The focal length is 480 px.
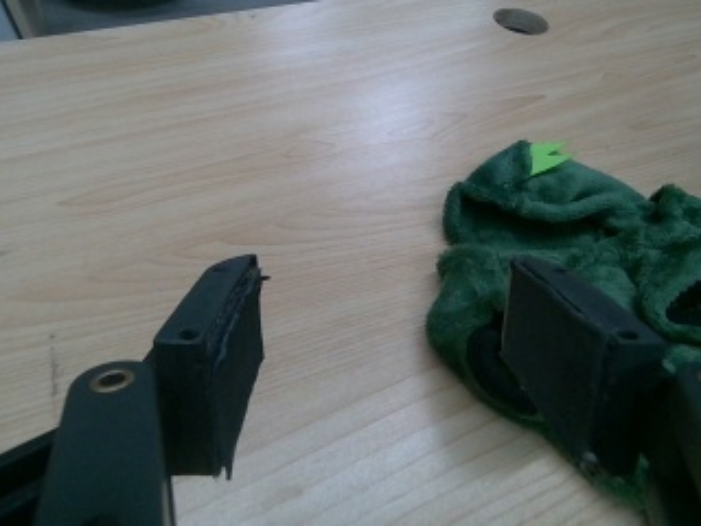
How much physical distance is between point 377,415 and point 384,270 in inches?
2.90

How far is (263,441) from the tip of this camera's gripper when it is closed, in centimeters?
9.8

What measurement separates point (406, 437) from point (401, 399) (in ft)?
0.05

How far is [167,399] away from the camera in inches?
2.71

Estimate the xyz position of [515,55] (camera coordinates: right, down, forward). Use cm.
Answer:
(13.3, -16.7, 38.6)

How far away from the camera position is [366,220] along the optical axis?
0.844ft

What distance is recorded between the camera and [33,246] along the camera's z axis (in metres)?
0.23

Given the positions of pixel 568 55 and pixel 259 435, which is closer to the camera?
pixel 259 435

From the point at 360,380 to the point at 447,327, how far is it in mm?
43

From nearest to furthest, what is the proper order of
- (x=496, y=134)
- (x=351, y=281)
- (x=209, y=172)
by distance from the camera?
1. (x=351, y=281)
2. (x=209, y=172)
3. (x=496, y=134)

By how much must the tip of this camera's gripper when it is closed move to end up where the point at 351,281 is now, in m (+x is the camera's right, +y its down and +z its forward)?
(-0.005, 0.001, 0.118)

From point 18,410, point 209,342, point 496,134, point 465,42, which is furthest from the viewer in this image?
point 465,42

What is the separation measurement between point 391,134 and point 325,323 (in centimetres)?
14.7

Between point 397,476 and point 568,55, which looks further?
point 568,55

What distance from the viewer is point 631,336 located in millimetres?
72

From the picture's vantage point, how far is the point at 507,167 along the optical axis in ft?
0.86

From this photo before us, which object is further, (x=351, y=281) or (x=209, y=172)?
(x=209, y=172)

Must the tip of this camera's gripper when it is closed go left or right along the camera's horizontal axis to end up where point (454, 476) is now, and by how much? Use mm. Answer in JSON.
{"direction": "right", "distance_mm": 34}

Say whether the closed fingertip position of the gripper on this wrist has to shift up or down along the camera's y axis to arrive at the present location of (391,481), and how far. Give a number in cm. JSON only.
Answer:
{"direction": "down", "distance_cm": 7.4}

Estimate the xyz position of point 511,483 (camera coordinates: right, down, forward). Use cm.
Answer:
(6.1, 8.3, 18.1)

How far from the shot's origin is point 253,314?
89 mm

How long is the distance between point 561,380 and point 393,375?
12.6cm

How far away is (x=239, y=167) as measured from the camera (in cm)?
27.3

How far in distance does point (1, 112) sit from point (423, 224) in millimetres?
266

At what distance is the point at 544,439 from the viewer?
7.59 inches

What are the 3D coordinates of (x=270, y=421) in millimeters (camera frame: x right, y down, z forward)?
(-32, 62, 186)

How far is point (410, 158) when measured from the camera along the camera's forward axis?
0.29 m
